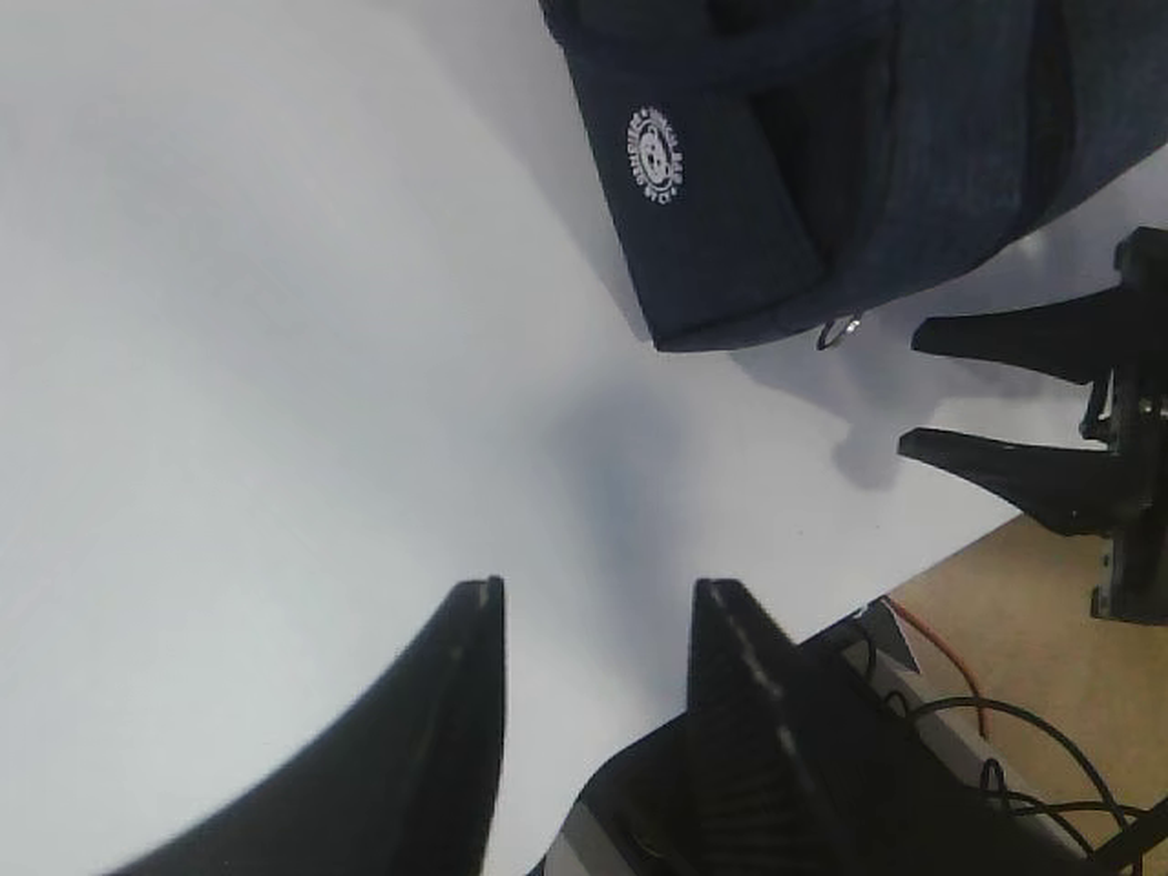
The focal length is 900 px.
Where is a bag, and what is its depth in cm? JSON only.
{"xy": [822, 148], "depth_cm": 25.3}
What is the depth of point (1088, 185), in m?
0.28
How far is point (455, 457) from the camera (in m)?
0.36
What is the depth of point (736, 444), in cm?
39.0
